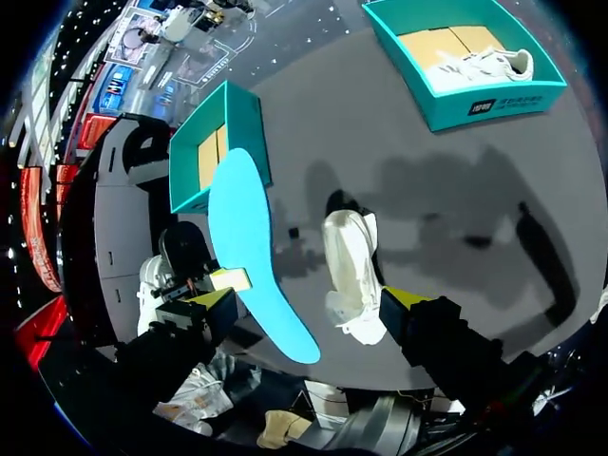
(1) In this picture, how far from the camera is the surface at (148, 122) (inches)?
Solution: I'd say 76.7 inches.
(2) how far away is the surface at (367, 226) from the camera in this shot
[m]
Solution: 0.363 meters or so.
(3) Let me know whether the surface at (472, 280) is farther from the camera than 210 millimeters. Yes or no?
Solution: yes
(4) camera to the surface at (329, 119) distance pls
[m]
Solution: Roughly 0.436 meters.
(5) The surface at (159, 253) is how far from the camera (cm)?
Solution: About 200.4 centimeters.
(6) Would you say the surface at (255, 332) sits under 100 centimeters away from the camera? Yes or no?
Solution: yes
